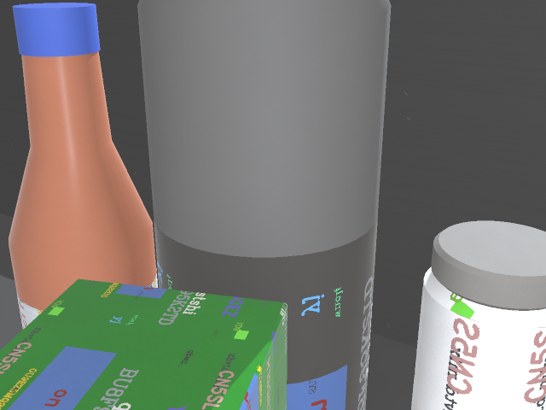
Between point <7, 292> and the bottle at <72, 168>, the more distant from the lens is point <7, 292>.
Seen from the camera, of point <293, 84> and point <49, 96> the further one is point <49, 96>.
In this image, the depth of point <362, 360> is roughly 24.9 cm.
The straight-line distance between the bottle at <72, 168> and point <90, 374> is 11.8 cm.
